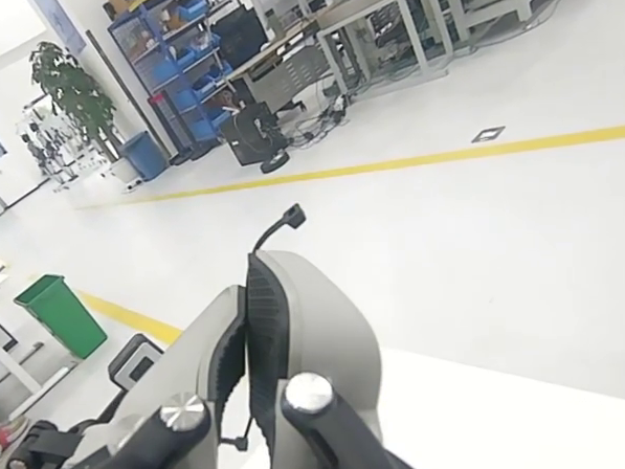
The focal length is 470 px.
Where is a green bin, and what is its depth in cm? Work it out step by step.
Location: (48, 299)
Edges: (34, 283), (96, 349)
Apparent size = √((96 − 34)² + (349 − 283)²) = 91 px
Physical size ≈ 49.0 cm
Depth = focal length × physical size / apparent size = 470 × 49.0 / 91 = 253.1 cm
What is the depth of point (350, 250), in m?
2.133
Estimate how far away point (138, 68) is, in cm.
531.0
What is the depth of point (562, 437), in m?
0.374
